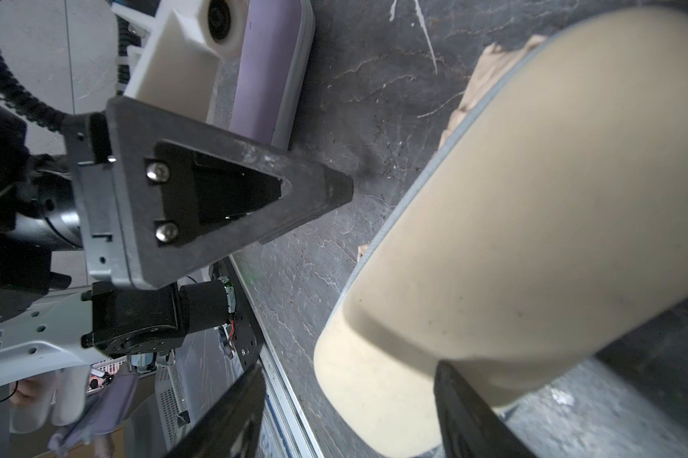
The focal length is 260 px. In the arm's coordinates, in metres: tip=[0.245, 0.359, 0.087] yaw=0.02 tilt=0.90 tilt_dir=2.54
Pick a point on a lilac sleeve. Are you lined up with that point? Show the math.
Lilac sleeve: at (270, 66)
Going straight down, the gripper lands at: (383, 360)
Gap right in the picture ≈ -0.134 m
Gap up in the picture ≈ 0.179 m
Picture right, in the arm's axes = (cos(yaw), sin(yaw)) = (cos(0.02), sin(0.02)) = (1.000, 0.020)
Picture up, in the arm's axes = (-sin(yaw), cos(yaw)) = (-0.020, 1.000)
Move = gap right × picture right + gap up × picture up = -0.134 × (1.000, 0.020) + 0.179 × (-0.020, 1.000) = (-0.138, 0.176) m
Target = tip + move = (0.245, 0.359) + (-0.138, 0.176) = (0.107, 0.535) m
Distance to move = √((-0.138)² + 0.176²) = 0.224 m
Lined up (within 0.02 m)? 0.224 ≥ 0.02, so no
